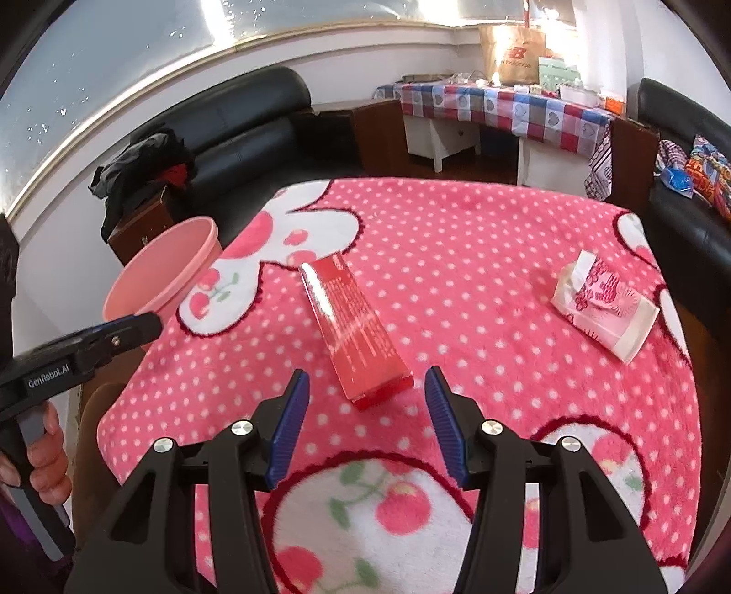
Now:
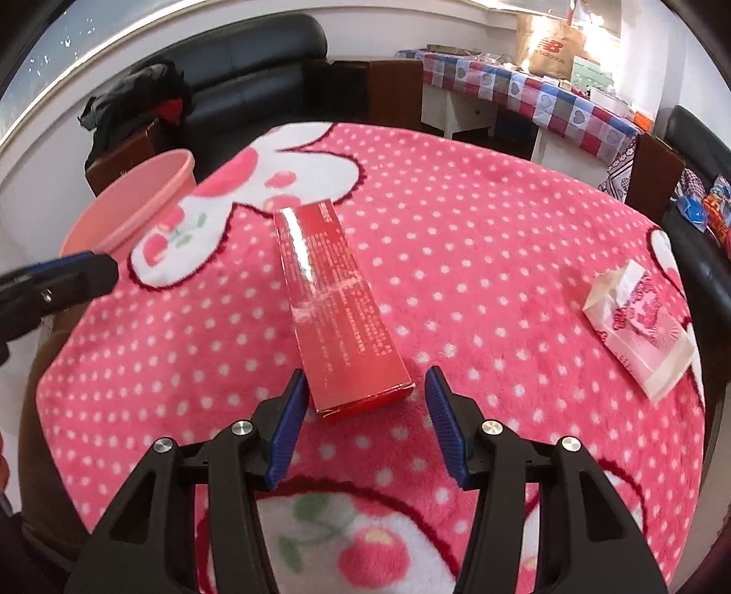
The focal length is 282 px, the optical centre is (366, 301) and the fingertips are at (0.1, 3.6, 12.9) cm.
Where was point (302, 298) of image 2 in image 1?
[329, 327]
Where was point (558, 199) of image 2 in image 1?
[526, 212]
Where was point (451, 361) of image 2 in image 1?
[444, 356]
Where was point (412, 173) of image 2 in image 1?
[401, 217]
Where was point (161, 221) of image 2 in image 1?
[200, 281]
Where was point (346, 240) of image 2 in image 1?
[355, 281]
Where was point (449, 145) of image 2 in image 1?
[429, 185]
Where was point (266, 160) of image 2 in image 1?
[280, 221]
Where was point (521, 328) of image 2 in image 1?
[498, 324]
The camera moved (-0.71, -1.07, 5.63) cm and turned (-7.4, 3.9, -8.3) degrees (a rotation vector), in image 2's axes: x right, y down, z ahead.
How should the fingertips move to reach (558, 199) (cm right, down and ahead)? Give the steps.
Same point in image 1: (526, 212)
Lens distortion: too large to triangulate
Depth ≈ 20.6 cm
Right of the camera ≈ 18.0 cm
Down from the camera ≈ -9.5 cm
From the fingertips = (right, down, depth) - fingertips = (18.0, -9.5, 20.6) - (0.1, 3.6, 12.9) = (17.9, -13.1, 7.7) cm
If I closed now, would that point be between the fingertips? no
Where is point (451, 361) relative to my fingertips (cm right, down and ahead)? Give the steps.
Same point in image 1: (444, 356)
Lens distortion: small
With the camera's turn undone = (444, 356) rotated by (7.4, -3.9, 8.3) degrees = (417, 327)
Disparity in x = 417 - 451 = -34 px
Pixels from centre = 417 - 366 = 51 px
Depth = (focal length * move right - pixels from centre * move ahead) / disparity = (282 * (-0.71) - 51 * 5.63) / (-34) = (-200.22 - 287.13) / (-34) = -487.35 / (-34) = 14.3 cm
Right of the camera ≈ 4.5 cm
Down from the camera ≈ 3.2 cm
From the fingertips = (right, down, depth) - fingertips = (4.5, 3.2, 14.3) - (0.1, 3.6, 12.9) = (4.4, -0.4, 1.4) cm
If I closed now, would that point be between the fingertips? maybe
